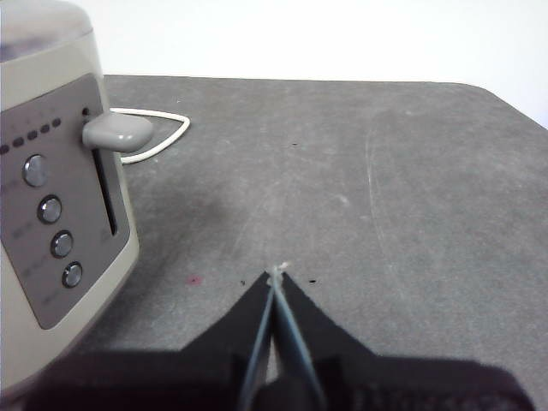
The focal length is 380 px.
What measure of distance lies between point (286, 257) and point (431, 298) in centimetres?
11.3

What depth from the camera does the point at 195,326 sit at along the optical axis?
25.4cm

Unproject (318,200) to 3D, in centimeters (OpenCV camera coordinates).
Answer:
(3.7, -0.3, 38.4)

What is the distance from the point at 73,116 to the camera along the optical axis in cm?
18.6

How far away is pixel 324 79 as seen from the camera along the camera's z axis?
28.59 inches

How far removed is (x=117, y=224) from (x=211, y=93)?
1.459 ft

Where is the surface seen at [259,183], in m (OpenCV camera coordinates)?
(-0.023, -0.022, 0.407)

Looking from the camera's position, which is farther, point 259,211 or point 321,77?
point 321,77

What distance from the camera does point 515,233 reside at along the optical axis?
351 mm

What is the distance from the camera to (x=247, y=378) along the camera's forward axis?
7.7cm

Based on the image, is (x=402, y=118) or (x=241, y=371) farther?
(x=402, y=118)

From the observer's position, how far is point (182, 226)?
1.120 ft

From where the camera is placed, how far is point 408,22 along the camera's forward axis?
2.207 feet

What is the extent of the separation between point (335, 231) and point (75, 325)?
21.2 cm

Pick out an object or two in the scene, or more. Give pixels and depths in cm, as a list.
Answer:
- button (50,209): 18.1 cm

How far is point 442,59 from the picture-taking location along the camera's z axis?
0.707 m

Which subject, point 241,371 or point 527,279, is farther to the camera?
point 527,279

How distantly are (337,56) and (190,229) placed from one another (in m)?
0.502
